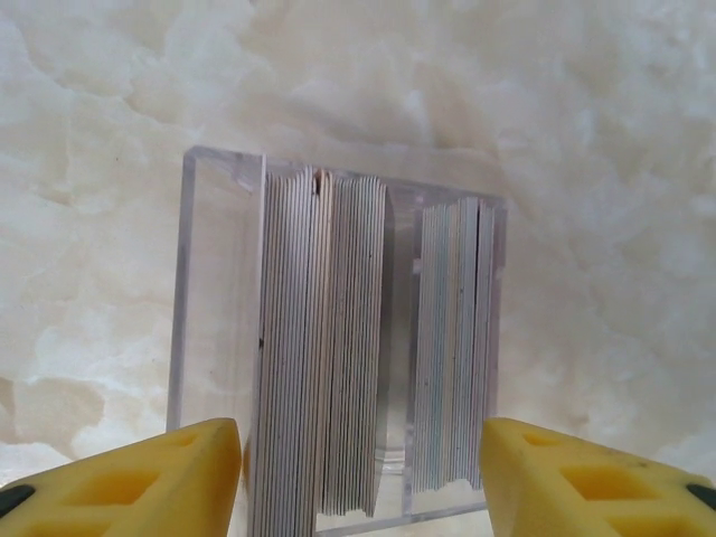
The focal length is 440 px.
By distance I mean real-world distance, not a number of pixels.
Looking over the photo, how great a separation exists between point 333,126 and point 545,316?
0.126m

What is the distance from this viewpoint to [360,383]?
110 mm

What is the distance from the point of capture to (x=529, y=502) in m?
0.069

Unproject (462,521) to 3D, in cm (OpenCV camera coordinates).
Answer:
(4.5, 10.7, 18.8)

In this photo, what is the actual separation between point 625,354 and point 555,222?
73mm

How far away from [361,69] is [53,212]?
13.2cm

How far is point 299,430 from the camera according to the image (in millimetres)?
98

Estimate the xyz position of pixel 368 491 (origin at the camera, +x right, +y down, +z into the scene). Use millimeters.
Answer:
(3, 55, 111)

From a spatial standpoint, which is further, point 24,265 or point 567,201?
point 567,201

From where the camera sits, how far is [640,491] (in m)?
0.064

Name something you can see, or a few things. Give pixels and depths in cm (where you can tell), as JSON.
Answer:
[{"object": "clear box", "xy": [218, 280]}, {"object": "credit cards", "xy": [319, 358], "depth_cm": 10.3}]

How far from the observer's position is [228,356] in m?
0.169

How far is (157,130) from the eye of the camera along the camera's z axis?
6.55 inches

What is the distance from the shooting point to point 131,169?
16.4 centimetres

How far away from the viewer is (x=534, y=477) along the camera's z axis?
0.221 feet

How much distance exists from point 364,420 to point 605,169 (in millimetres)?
178

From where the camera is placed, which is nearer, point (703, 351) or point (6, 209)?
point (6, 209)

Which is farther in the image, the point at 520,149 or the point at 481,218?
the point at 520,149
